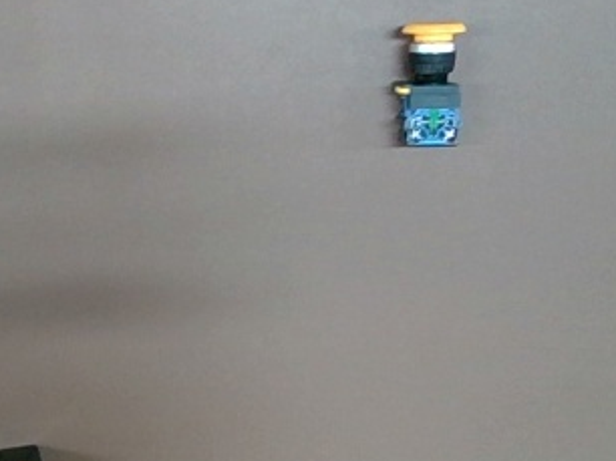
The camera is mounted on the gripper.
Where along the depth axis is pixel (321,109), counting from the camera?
53.3 cm
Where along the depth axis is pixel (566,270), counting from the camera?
57.8 cm
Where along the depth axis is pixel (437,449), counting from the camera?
60.1 cm
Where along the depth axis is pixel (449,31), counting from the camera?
50.4 cm
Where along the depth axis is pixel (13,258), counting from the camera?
53.3 cm
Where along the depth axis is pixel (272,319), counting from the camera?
56.3 cm
